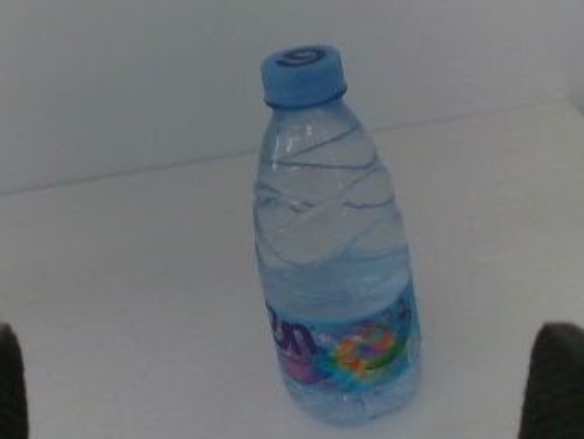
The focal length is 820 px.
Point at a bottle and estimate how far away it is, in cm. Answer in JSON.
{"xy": [330, 230], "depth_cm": 33.0}
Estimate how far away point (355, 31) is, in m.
0.619
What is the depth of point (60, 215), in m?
0.626
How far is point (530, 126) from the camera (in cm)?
60.7
